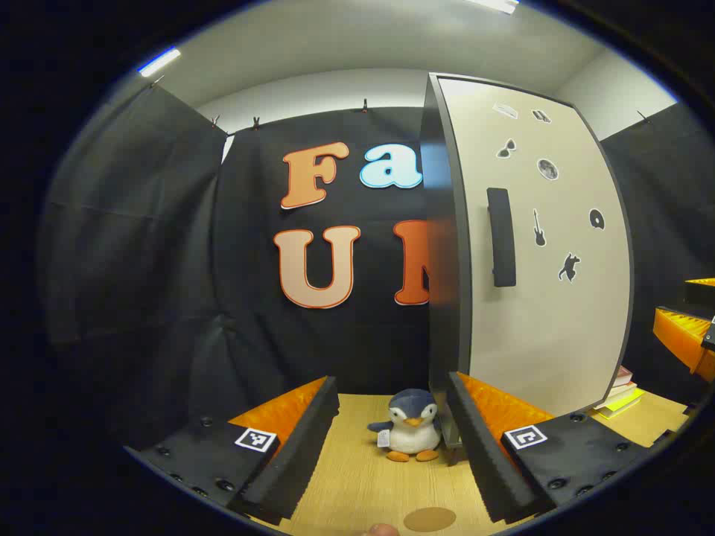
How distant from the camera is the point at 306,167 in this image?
0.87 m

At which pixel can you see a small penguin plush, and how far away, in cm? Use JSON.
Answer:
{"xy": [410, 426], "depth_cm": 37.9}

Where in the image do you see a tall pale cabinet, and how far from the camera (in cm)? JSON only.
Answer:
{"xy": [548, 298], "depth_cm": 26.3}

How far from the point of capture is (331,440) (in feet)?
1.60

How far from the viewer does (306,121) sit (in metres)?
0.90

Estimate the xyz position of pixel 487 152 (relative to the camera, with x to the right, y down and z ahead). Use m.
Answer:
(0.196, -0.209, 0.291)

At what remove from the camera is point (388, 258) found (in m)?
0.77

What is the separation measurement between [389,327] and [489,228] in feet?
1.82

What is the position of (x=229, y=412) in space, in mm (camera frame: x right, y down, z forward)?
(-547, 648, 694)

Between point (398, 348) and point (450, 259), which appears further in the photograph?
point (398, 348)

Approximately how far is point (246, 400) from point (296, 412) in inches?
40.50

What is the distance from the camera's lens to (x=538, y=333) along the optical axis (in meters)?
0.27

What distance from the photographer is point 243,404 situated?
78.7 cm

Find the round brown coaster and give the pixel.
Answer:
[428, 519]

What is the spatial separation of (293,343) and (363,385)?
0.32 metres

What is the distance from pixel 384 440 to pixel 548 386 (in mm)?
370

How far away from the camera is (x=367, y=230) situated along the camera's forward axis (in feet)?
2.60

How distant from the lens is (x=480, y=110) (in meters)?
0.29

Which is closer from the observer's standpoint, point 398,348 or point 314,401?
point 314,401

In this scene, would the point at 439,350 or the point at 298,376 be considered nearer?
the point at 439,350
